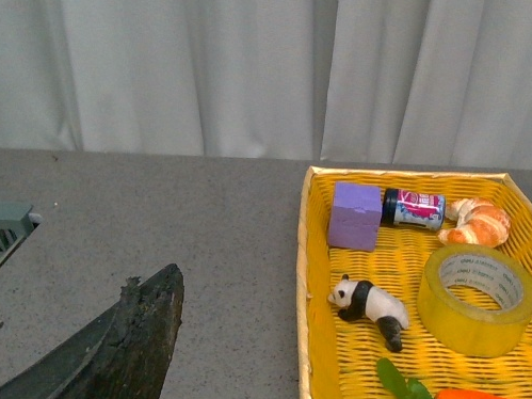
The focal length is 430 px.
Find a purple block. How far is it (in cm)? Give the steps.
Location: (357, 206)
Opposite edges: (351, 247), (360, 185)
Size in the image = sqrt((360 - 351)^2 + (247 - 185)^2) = 63 px
Physical size: about 7.8 cm
Distance = focal length * physical size / size in the image = 430 * 7.8 / 63 = 53.2 cm
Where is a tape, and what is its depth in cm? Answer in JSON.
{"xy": [471, 330], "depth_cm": 39.3}
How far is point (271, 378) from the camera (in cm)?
38.7
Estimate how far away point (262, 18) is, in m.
0.609
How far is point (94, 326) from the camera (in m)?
0.075
